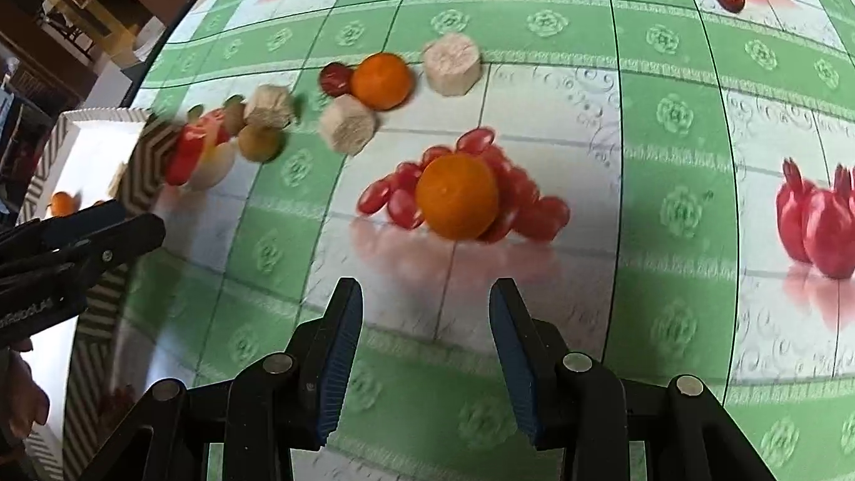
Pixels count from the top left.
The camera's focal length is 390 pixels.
Operator: What's the depth to the orange at (456,189)?
Robot: 14.0cm
Operator: Let's figure out how wide the orange at (456,189) is.
Robot: 3.1cm
